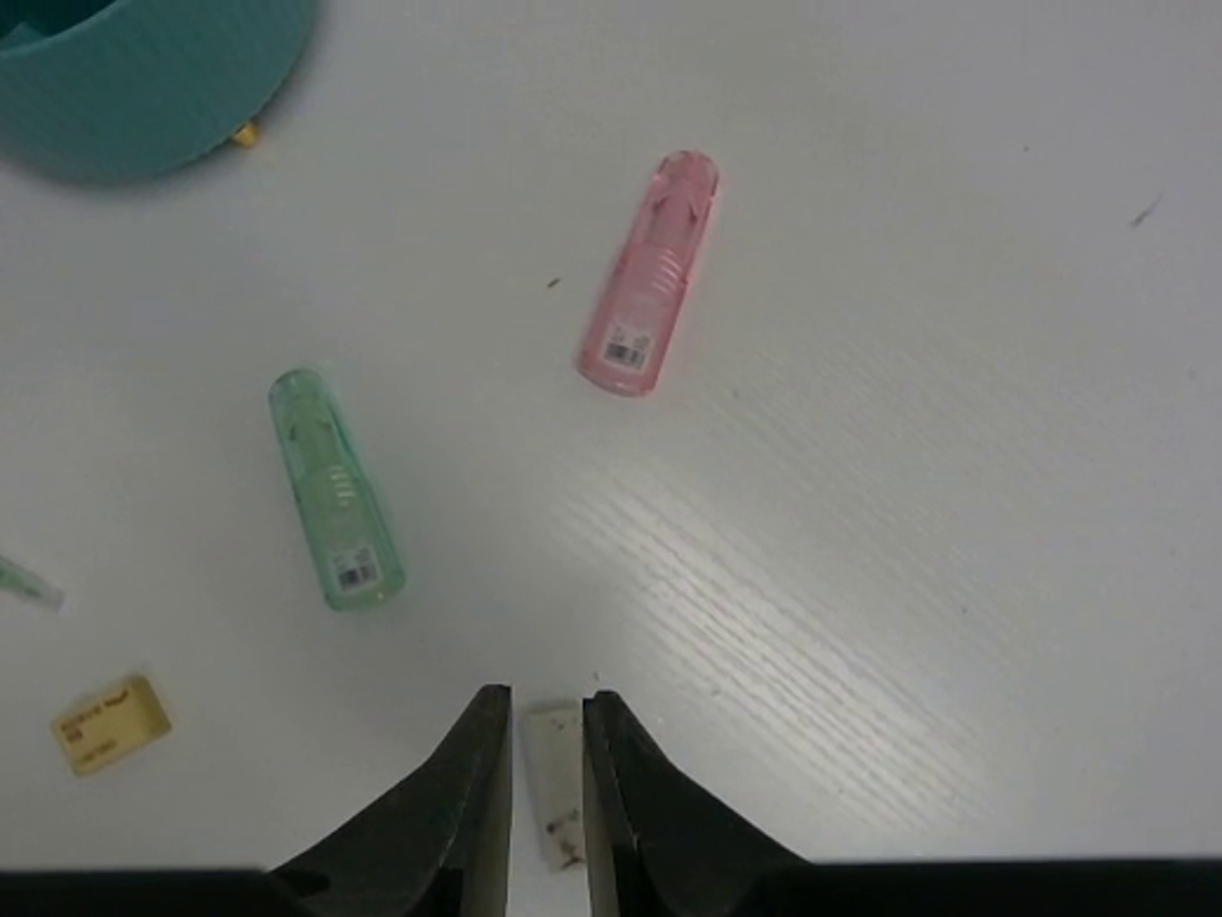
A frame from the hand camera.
> If a pan meant to centre the tiny tan block at pixel (118, 718) went the wrong way, which edge of the view would the tiny tan block at pixel (118, 718) drift toward, left or right?
left
> A mislabeled point sits on the translucent pink stubby stick at pixel (626, 342) although it was supposed to mark the tiny tan block at pixel (118, 718). Is the mistake an offset to the left or right?
right
